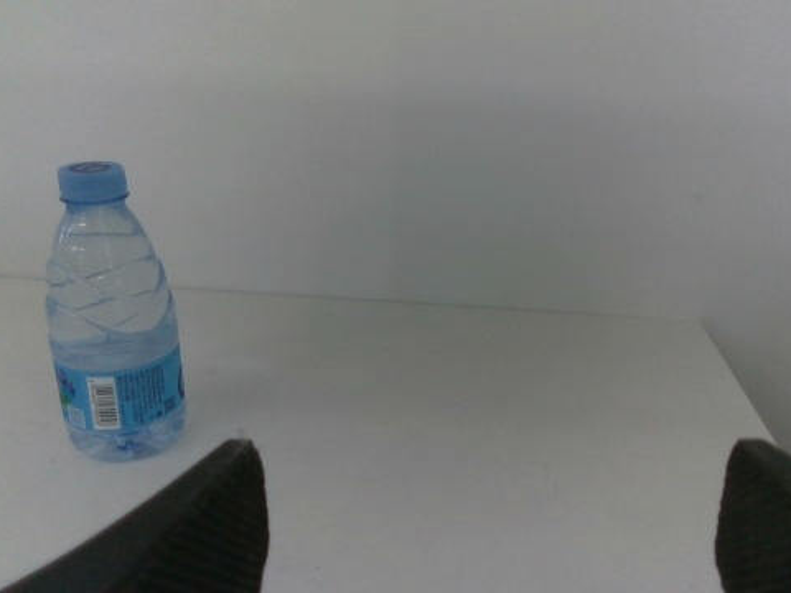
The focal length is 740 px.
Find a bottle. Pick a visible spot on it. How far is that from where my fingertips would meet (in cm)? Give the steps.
Where the fingertips would meet: pixel (489, 501), depth ≈ 11.9 cm
Bottle: pixel (109, 302), depth ≈ 39.2 cm
Ahead = object depth - fingertip depth = 39.2 - 11.9 = 27.3 cm
Right of the fingertips ≈ -18.3 cm
Down from the fingertips ≈ -3.1 cm
Total distance = √(ahead² + right² + down²) = √(27.3² + (-18.3)² + (-3.1)²) = 33.0 cm
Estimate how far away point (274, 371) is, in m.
0.534
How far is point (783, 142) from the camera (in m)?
0.590
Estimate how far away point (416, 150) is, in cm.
60.1
